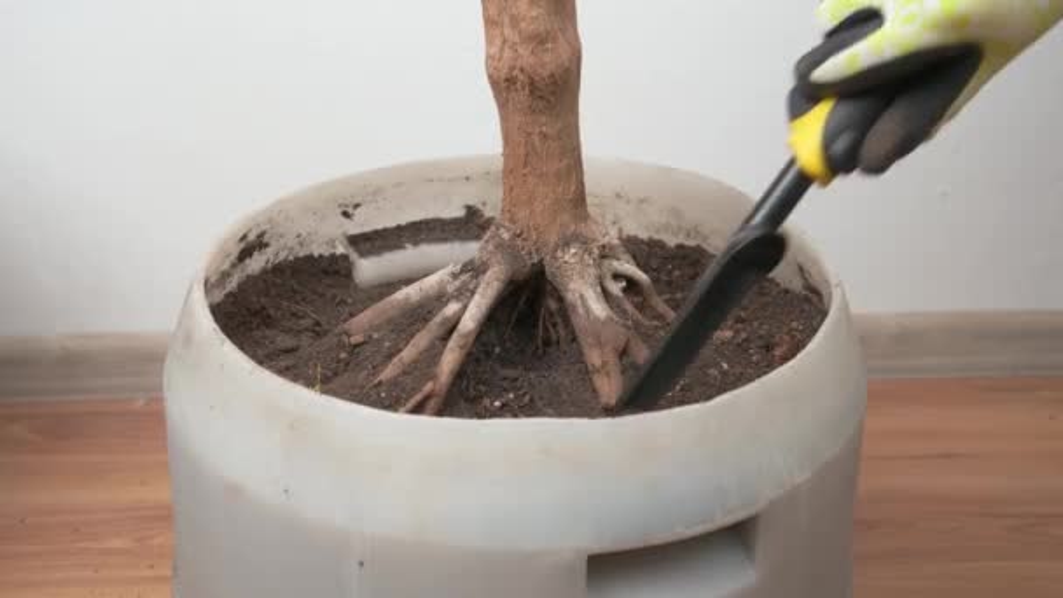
Q1. For this image, determine the depth of the black trowel blade.
A1. Approximately 1.25m

Q2. Give me the depth of the spot at (544, 432).
A2. Approximately 1.20m

Q3. farther from camera: the spot at (488, 457) than the spot at (677, 282)?
A3. No

Q4. Give the depth of the spot at (563, 359) relative to the camera.
A4. Approximately 1.43m

Q5. Any idea how far the black trowel blade at (705, 313) is from the spot at (677, 282)?
A5. Approximately 0.30m

